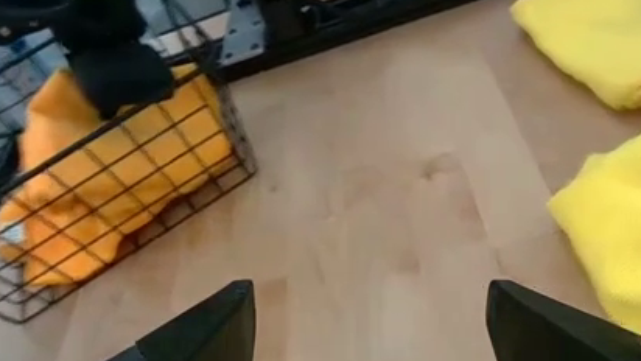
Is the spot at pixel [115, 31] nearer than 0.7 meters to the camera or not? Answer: yes
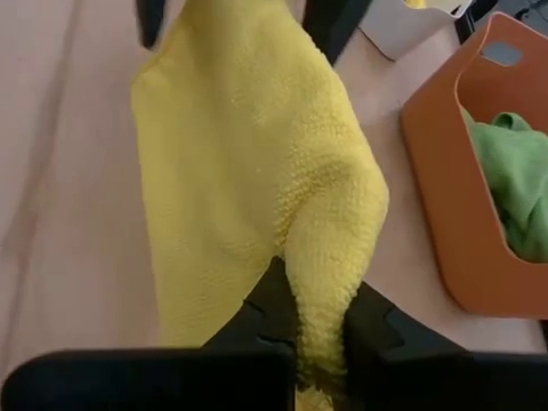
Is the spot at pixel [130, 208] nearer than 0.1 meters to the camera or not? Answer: no
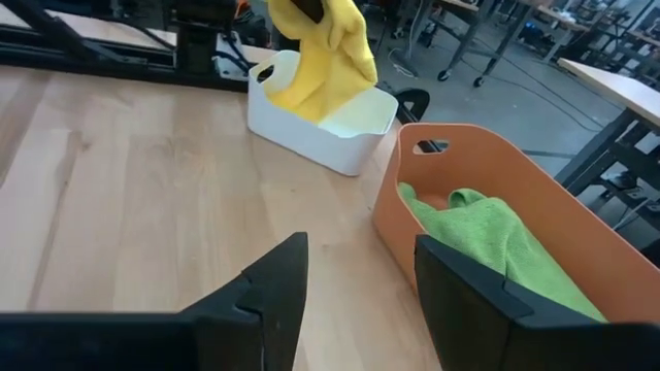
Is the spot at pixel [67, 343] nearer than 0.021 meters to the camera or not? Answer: no
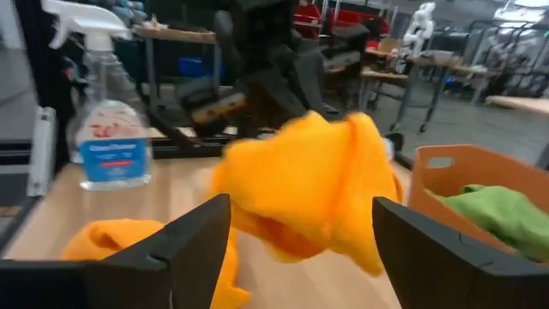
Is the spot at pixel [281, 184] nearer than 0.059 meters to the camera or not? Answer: no
